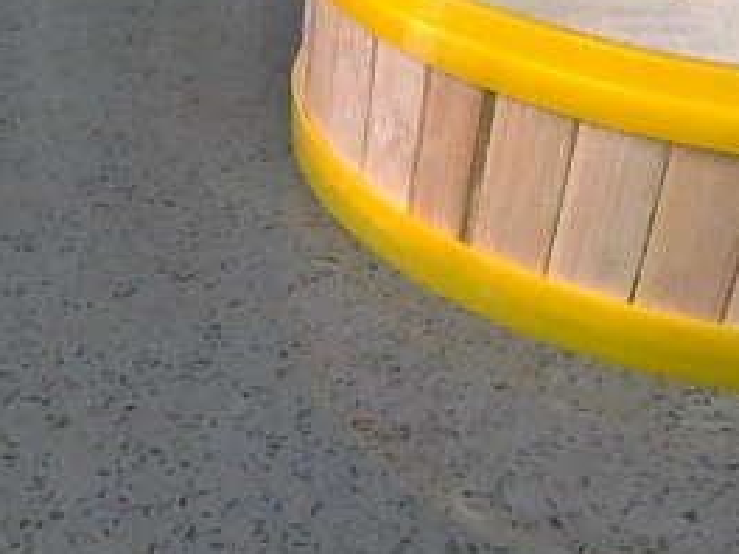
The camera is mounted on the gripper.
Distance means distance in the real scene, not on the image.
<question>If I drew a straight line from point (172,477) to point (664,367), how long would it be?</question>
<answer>About 105 millimeters.</answer>
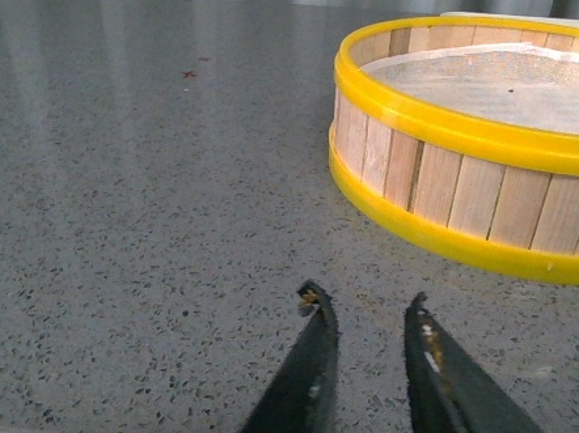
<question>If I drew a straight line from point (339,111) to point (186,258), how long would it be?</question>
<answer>About 114 millimeters.</answer>
